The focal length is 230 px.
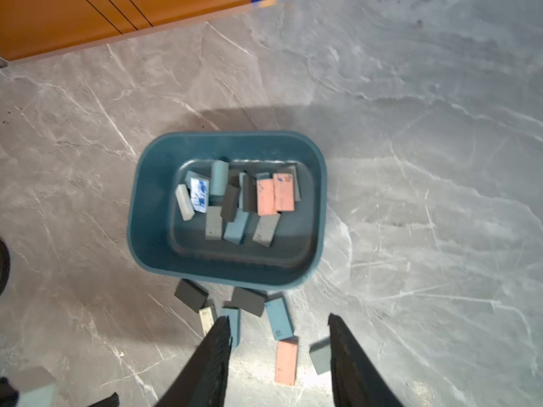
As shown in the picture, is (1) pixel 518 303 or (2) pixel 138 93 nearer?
(1) pixel 518 303

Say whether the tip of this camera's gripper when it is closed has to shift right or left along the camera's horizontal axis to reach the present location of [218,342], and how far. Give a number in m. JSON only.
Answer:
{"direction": "left", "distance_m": 0.022}

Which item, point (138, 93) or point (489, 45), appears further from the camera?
point (138, 93)

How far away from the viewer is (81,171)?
1.369ft

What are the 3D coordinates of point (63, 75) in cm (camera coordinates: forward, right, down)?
(46.1, -41.0, -23.7)

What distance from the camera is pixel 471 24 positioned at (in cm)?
27.9

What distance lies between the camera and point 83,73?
1.467 feet

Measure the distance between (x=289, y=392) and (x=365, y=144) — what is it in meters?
0.31

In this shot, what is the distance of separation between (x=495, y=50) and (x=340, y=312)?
0.36 meters

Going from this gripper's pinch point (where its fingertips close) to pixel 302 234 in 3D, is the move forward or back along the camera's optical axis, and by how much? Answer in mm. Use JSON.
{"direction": "forward", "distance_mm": 203}

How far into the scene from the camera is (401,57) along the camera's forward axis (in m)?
0.30

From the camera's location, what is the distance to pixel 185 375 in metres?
0.07

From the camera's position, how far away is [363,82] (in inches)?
12.05

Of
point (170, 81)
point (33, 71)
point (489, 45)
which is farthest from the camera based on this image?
point (33, 71)

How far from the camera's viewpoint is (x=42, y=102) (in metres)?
0.47

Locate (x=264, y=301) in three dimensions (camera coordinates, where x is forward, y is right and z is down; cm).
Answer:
(30.0, -0.8, 11.9)

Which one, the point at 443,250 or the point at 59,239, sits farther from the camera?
the point at 59,239

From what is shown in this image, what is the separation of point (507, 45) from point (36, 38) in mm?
817

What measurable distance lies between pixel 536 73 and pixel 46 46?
2.784 ft

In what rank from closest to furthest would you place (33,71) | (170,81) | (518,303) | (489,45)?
(518,303) → (489,45) → (170,81) → (33,71)

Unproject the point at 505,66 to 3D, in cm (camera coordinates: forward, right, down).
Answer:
(26.4, 28.4, -15.5)

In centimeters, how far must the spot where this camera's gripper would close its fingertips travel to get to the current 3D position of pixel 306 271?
14.2

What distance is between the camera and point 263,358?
0.984ft

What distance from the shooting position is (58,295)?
15.63 inches

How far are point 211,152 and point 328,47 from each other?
0.727 feet

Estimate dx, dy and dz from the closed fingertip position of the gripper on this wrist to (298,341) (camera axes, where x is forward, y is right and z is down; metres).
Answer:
(0.195, 0.031, 0.113)

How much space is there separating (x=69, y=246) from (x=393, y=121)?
54.3 centimetres
